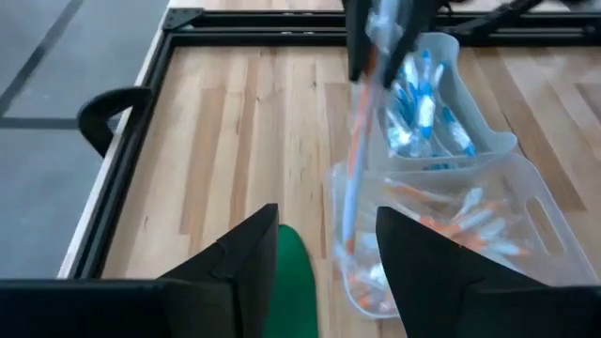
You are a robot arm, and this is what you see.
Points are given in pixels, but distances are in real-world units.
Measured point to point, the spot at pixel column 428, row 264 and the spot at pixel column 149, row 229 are 33.3 centimetres apart.
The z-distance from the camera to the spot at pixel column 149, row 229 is 33.5 centimetres.
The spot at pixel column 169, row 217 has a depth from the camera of 34.3 centimetres.
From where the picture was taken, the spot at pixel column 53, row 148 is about 145.8 centimetres away.
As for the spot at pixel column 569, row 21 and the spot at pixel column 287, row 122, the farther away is the spot at pixel column 569, row 21.
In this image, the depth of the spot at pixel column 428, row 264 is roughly 7.1 centimetres.
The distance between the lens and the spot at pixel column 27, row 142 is 147.9 centimetres.
